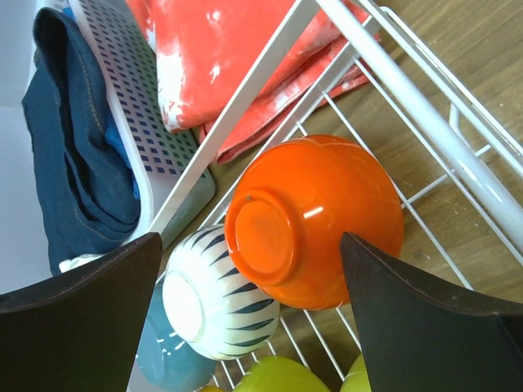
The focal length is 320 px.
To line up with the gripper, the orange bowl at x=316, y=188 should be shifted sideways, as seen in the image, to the left.
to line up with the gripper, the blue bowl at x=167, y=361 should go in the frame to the right.
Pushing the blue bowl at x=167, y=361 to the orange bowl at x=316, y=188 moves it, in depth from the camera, closer
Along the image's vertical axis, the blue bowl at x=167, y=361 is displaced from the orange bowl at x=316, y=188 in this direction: down.
